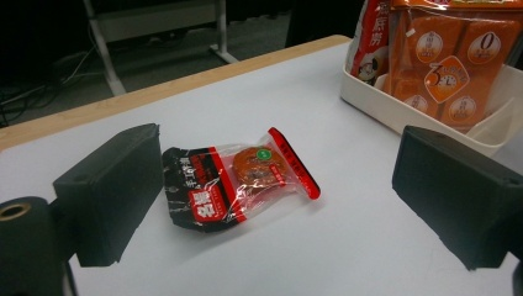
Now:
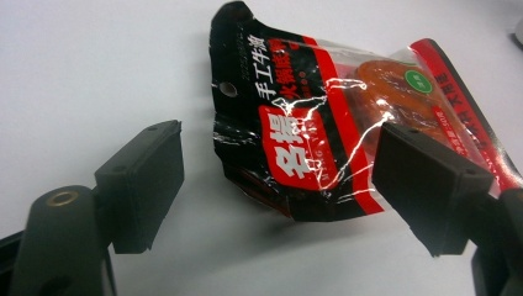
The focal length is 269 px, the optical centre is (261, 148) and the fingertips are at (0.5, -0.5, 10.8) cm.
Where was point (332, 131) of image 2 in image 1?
[223, 192]
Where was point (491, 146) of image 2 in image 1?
[305, 174]
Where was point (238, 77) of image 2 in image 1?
[177, 181]
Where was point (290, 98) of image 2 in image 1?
[203, 183]
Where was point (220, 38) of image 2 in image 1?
[166, 167]
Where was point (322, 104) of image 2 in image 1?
[217, 181]
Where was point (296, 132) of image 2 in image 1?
[207, 197]
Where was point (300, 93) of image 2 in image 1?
[207, 179]
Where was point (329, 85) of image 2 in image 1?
[221, 171]
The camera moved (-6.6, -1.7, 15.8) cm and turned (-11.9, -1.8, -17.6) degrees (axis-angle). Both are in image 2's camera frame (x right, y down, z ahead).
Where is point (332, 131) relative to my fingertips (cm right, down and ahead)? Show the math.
In image 1: (223, 192)
Lens distortion: small
Without the rotation = (223, 192) rotated by (11.9, 1.8, 17.6) degrees = (229, 124)
Disparity in x = 229 − 332 = -103 px
Pixels from centre = 229 − 261 = -32 px
Depth = (focal length × move right − pixels from centre × move ahead) ÷ disparity = (269 × (-6.6) − (-32) × 15.8) ÷ (-103) = (-1775.4 − (-505.6)) ÷ (-103) = -1269.8 ÷ (-103) = 12.3 cm
Right of the camera = (x − centre x) × depth ÷ focal length = (332 − 261) × 12.3 ÷ 269 = 3.2 cm
Down from the camera = (y − centre y) × depth ÷ focal length = (131 − 148) × 12.3 ÷ 269 = -0.8 cm
From the fingertips = (right, down, depth) − fingertips = (3.2, -0.8, 12.3) − (0.5, -0.5, 10.8) = (2.7, -0.3, 1.5) cm
Between the fingers? no
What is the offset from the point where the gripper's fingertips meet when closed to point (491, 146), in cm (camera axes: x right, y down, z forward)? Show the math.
In image 1: (305, 174)
Lens distortion: small
Without the rotation = (305, 174) rotated by (11.9, 1.8, 17.6) degrees = (312, 132)
Disparity in x = 312 − 491 = -179 px
Pixels from centre = 312 − 261 = 51 px
Depth = (focal length × move right − pixels from centre × move ahead) ÷ disparity = (269 × (-6.6) − 51 × 15.8) ÷ (-179) = (-1775.4 − 805.8) ÷ (-179) = -2581.2 ÷ (-179) = 14.4 cm
Right of the camera ≈ 12.5 cm
Down from the camera ≈ -0.1 cm
From the fingertips = (right, down, depth) − fingertips = (12.5, -0.1, 14.4) − (0.5, -0.5, 10.8) = (12.0, 0.4, 3.6) cm
Between the fingers? no
